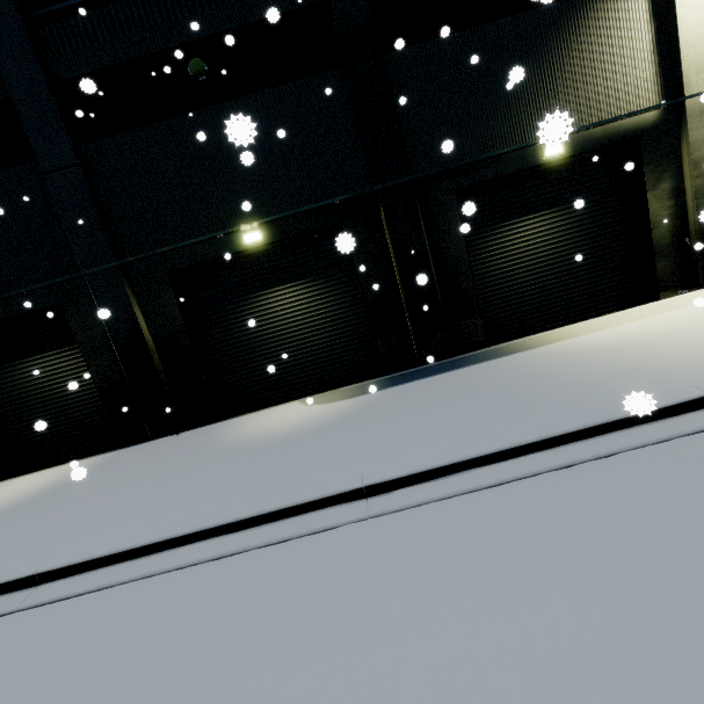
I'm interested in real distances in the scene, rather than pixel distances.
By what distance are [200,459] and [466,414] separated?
5.72 m

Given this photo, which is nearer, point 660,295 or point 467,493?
point 467,493

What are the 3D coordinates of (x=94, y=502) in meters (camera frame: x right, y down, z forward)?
(-5.12, 3.00, 7.48)

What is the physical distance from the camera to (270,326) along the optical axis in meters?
10.7

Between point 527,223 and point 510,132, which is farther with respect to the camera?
point 527,223

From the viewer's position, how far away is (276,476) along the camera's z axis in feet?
20.8

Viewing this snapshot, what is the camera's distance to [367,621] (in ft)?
11.5

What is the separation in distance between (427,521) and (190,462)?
5.73 metres

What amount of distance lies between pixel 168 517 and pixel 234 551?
168cm

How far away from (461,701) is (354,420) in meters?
5.33

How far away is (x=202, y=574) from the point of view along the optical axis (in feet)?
15.8

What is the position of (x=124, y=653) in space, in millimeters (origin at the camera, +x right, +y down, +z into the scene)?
(-2392, 3177, 3960)

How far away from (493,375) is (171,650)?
7.07m

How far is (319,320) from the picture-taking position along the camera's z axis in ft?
35.1

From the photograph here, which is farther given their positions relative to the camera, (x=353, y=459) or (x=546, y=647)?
(x=353, y=459)

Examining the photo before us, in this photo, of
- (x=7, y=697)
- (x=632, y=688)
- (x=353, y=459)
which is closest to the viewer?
(x=632, y=688)

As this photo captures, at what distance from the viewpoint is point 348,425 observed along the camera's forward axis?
7.68 meters

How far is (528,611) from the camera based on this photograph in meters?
3.16

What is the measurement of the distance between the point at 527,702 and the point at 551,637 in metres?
0.53

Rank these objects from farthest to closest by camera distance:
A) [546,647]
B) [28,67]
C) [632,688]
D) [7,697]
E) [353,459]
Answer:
[28,67] > [353,459] > [7,697] > [546,647] > [632,688]

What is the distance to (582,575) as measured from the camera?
3.31m

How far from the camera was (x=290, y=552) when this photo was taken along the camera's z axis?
476 centimetres

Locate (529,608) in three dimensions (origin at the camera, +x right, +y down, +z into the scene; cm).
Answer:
(153, 221, 318)
